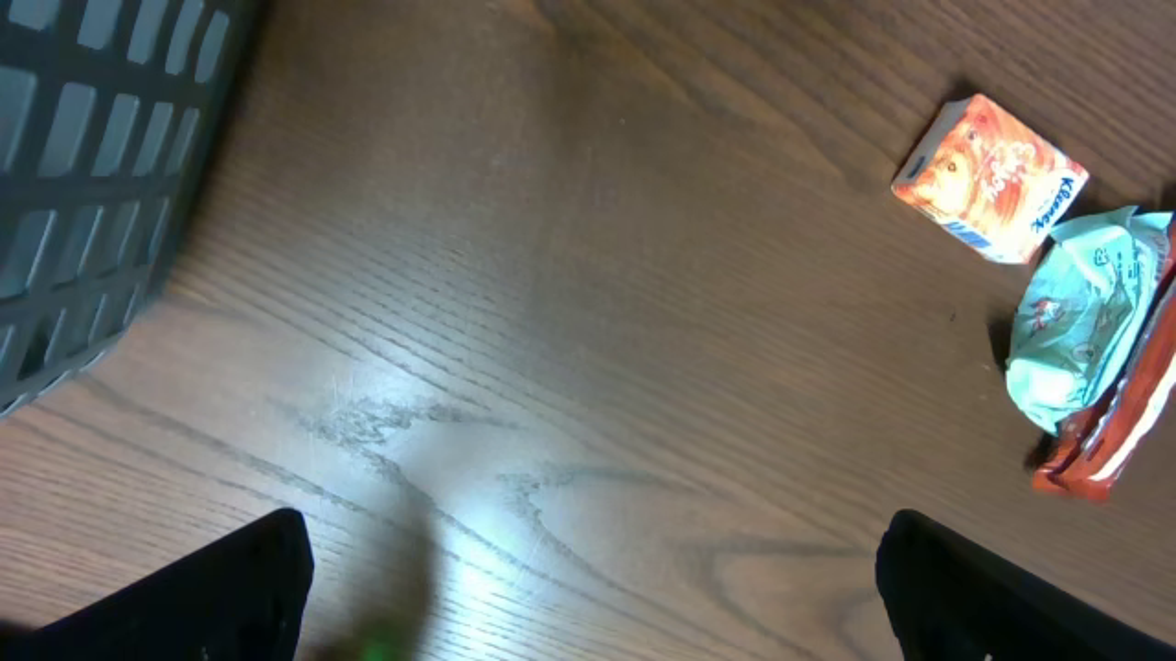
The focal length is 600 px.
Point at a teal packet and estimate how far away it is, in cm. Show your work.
Pixel: (1079, 318)
Opposite edges: (1035, 421), (1127, 207)
Size in the image = sqrt((1127 - 1035)^2 + (421 - 207)^2) = 233 px
Actual size: about 12.1 cm
Distance = focal length * actual size / size in the image = 600 * 12.1 / 233 = 31.2 cm
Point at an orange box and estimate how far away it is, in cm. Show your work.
Pixel: (989, 180)
Opposite edges: (927, 136), (1052, 223)
Size in the image = sqrt((1052 - 927)^2 + (223 - 136)^2) = 152 px
Actual size: about 7.4 cm
Distance = focal length * actual size / size in the image = 600 * 7.4 / 152 = 29.2 cm
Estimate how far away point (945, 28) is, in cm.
29.4
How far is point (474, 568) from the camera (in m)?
0.334
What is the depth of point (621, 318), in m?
0.310
